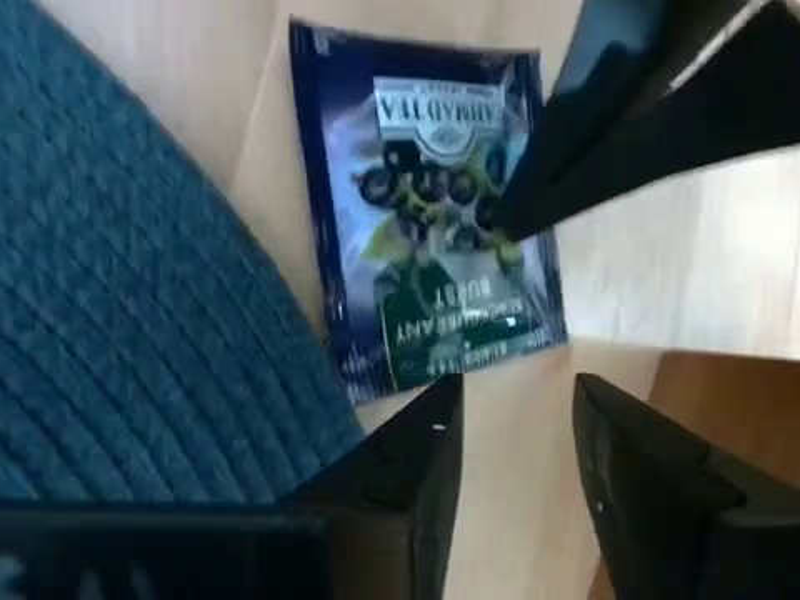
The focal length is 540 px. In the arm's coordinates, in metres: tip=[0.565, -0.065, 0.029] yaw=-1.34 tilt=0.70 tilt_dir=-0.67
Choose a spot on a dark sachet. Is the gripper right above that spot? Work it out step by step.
Dark sachet: pixel (417, 110)
Going straight down, the gripper lands at: (448, 391)
Error right in the image: about -0.012 m
Error up in the image: about 0.064 m
Image right, in the arm's axes = (cos(yaw), sin(yaw)) = (cos(-1.34), sin(-1.34)) = (0.229, -0.973)
Image up, in the arm's axes = (-sin(yaw), cos(yaw)) = (0.973, 0.229)
Move = error right * image right + error up * image up = -0.012 * (0.229, -0.973) + 0.064 * (0.973, 0.229) = (0.060, 0.026) m
Goal = tip + move = (0.565, -0.065) + (0.060, 0.026) = (0.625, -0.039) m
Length of the move = sqrt(0.060^2 + 0.026^2) = 0.065 m
Lined up (within 0.02 m)? 0.065 >= 0.02, so no
